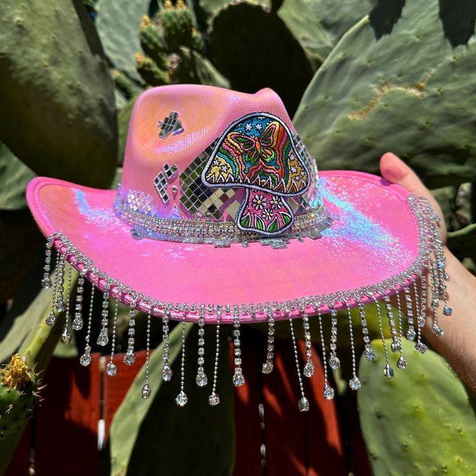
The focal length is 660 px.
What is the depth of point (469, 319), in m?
0.651
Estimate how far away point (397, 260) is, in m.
0.574
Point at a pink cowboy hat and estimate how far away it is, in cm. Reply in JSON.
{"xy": [237, 224], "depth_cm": 58.5}
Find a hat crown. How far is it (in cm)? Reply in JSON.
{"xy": [218, 158], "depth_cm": 57.5}
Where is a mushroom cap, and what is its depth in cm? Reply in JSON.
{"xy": [257, 158], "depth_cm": 57.8}
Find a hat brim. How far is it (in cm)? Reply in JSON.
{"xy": [240, 268], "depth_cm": 54.7}
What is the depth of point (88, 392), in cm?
85.3
